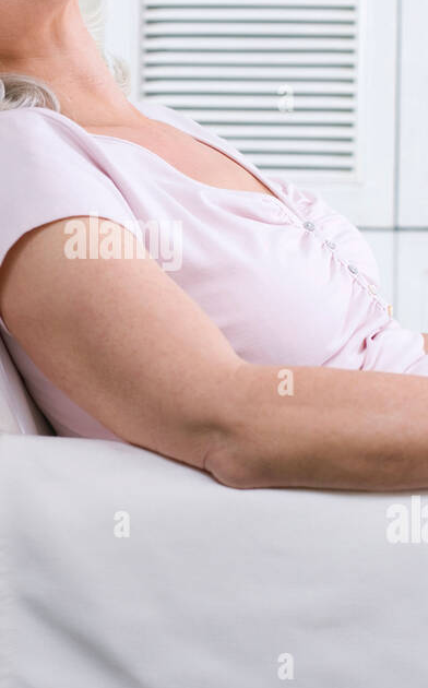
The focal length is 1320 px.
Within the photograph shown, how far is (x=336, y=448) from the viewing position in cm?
86

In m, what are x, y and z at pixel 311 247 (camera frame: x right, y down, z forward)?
(0.09, -0.09, 1.21)

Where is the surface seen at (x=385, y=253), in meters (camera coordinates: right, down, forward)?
(0.38, -0.20, 2.97)

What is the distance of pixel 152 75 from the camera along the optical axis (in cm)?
300

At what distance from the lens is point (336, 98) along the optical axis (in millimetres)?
2999

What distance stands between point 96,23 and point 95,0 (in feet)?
5.44

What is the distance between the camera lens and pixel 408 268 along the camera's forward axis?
9.75 feet

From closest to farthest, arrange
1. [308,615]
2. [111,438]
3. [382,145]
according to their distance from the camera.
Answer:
[308,615]
[111,438]
[382,145]

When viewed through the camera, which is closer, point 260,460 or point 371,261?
point 260,460

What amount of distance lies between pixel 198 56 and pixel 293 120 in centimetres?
26

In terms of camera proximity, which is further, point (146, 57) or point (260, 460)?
point (146, 57)

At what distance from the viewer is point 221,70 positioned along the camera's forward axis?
299 centimetres

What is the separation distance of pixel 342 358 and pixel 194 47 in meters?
1.96

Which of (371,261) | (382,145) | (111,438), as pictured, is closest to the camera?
(111,438)

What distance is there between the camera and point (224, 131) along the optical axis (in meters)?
3.01

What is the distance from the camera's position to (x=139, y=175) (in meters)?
1.10

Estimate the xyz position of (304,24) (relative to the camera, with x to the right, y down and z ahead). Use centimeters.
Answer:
(20, -72, 299)

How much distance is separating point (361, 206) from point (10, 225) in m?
2.10

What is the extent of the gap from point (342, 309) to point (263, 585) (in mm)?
384

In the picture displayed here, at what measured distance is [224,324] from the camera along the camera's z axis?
1.08 m

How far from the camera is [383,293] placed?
296 centimetres

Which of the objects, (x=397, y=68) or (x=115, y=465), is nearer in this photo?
(x=115, y=465)

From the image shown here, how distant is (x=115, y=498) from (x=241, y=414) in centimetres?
10
